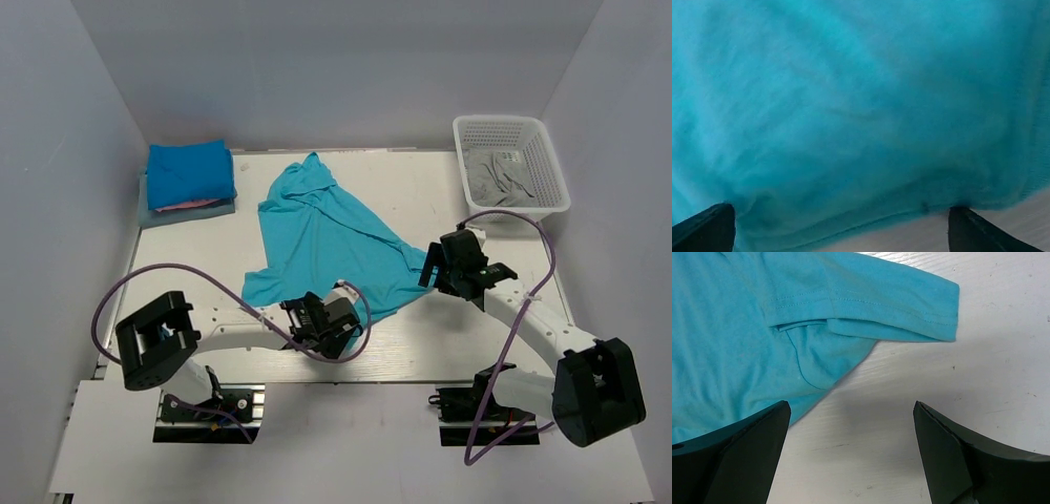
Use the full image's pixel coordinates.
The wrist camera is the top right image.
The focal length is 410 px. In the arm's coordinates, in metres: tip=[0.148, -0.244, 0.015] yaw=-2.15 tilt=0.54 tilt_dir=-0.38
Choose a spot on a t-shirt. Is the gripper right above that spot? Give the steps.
T-shirt: pixel (842, 63)
Where the gripper would land: (841, 208)
Offset right in the picture: about 0.000 m
Offset up in the picture: about 0.054 m
Picture right, in the arm's axes = (cos(yaw), sin(yaw)) = (cos(-2.15), sin(-2.15)) = (-0.547, -0.837)
Picture up, in the arm's axes = (-sin(yaw), cos(yaw)) = (0.837, -0.547)
Move = offset right * picture right + offset up * picture up = 0.000 * (-0.547, -0.837) + 0.054 * (0.837, -0.547) = (0.045, -0.030) m
Target = tip + move = (0.148, -0.244) + (0.045, -0.030) = (0.193, -0.274) m
Distance to move = sqrt(0.045^2 + (-0.030)^2) = 0.054 m
Lined up (within 0.02 m)? 0.054 >= 0.02, so no
